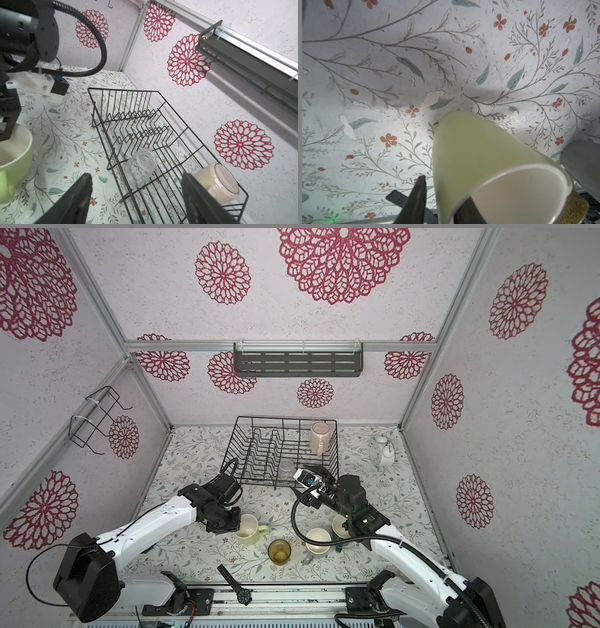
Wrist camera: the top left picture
- Which of the spot at pixel (x=274, y=59) or the upturned pink mug seen at (x=217, y=182) is the shorter distance from the camera?
- The upturned pink mug seen at (x=217, y=182), I think.
- Which of the spot at pixel (x=56, y=66) or the spot at pixel (x=113, y=68) is the shorter distance from the camera?
- The spot at pixel (x=56, y=66), I think.
- Which of the spot at pixel (x=6, y=16) or the spot at pixel (x=170, y=179) is the shorter distance from the camera?
- The spot at pixel (x=6, y=16), I think.
- Which of the spot at pixel (x=222, y=10) or the spot at pixel (x=178, y=19) is the shorter distance from the camera?
- The spot at pixel (x=222, y=10), I think.
- Based on this photo, what's the distance between the upturned pink mug seen at (x=217, y=182) and the spot at pixel (x=56, y=66)? Round it.
- Roughly 28 inches.
- Report the point-to-point distance between the spot at pixel (x=274, y=59) and the spot at pixel (x=178, y=19). Round it.
- They're about 15 inches apart.
